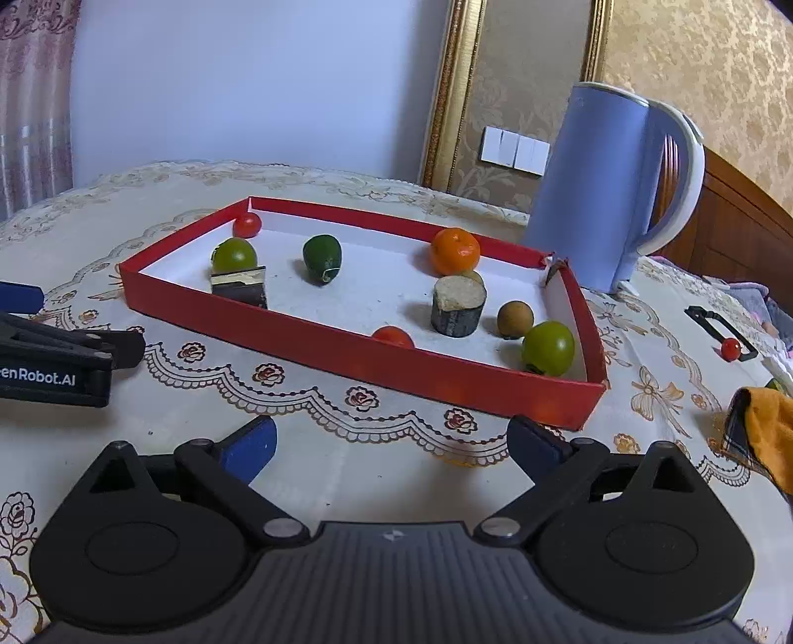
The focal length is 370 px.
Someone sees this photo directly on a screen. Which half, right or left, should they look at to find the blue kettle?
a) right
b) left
a
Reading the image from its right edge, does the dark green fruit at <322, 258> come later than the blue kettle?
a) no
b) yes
b
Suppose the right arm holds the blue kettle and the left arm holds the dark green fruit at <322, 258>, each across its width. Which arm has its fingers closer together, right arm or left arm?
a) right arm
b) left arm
b
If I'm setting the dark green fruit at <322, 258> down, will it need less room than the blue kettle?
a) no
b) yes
b
